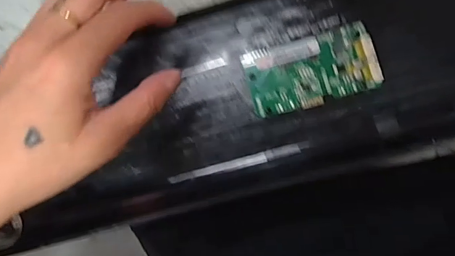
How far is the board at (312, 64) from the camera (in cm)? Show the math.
Edges: (249, 90), (376, 53)
True span ~ 10.0 cm
Span in the image = sqrt((376 - 249)**2 + (90 - 53)**2) = 132 px
Focal length ~ 390 px
Depth = focal length * true span / span in the image = 390 * 10.0 / 132 = 29.5 cm
